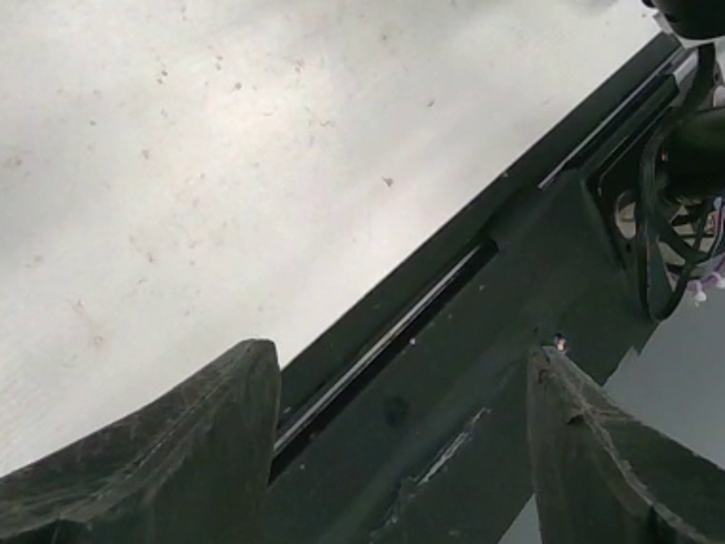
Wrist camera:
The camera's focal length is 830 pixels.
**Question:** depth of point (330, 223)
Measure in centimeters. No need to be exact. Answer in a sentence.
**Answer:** The distance between the lens and point (330, 223) is 38 centimeters.

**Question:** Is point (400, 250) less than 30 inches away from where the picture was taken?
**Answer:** yes

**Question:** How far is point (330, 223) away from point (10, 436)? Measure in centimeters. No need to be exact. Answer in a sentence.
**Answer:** As the crow flies, point (330, 223) to point (10, 436) is 16 centimeters.

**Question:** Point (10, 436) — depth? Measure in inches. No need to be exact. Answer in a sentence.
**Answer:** From where the picture was taken, point (10, 436) is about 11 inches away.

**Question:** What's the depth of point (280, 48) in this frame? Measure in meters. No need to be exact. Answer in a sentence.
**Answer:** The z-distance from the camera to point (280, 48) is 0.36 meters.

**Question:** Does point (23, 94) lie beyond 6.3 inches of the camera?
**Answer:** yes

